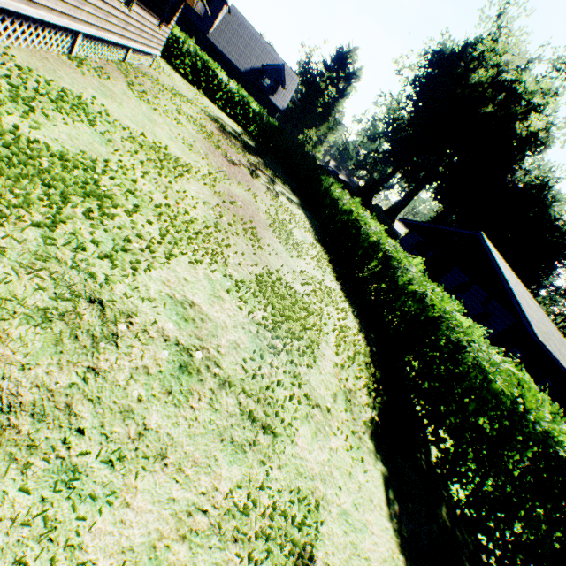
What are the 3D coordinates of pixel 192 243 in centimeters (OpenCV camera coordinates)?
(-171, -74, 534)

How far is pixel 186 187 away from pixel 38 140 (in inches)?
124

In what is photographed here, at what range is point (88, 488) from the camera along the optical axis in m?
2.68

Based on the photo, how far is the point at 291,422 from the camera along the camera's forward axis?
4.53 meters

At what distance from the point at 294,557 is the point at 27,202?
17.7 ft

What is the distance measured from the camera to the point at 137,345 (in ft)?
11.4

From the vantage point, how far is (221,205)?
791cm

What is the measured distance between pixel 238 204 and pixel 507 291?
46.2ft

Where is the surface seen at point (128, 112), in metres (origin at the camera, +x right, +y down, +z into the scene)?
(-4.66, -5.14, 8.55)

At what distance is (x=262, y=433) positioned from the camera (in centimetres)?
416

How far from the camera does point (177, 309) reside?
406cm

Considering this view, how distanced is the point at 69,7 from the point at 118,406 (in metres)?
10.1

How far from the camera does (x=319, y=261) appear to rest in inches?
424

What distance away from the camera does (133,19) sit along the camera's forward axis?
35.9 ft

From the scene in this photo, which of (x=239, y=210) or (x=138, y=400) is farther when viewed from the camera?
(x=239, y=210)

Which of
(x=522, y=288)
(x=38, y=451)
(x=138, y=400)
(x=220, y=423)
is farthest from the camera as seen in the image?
(x=522, y=288)

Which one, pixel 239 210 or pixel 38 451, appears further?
pixel 239 210

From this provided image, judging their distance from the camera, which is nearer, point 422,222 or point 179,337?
point 179,337

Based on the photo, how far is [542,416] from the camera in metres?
5.78

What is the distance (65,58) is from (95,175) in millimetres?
6603

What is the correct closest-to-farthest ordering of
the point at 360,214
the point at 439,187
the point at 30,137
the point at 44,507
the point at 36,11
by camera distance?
the point at 44,507 < the point at 30,137 < the point at 36,11 < the point at 360,214 < the point at 439,187

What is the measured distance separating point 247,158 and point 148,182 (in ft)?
36.4

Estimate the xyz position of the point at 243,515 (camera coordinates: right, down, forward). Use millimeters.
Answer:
(-482, 2844, 3467)
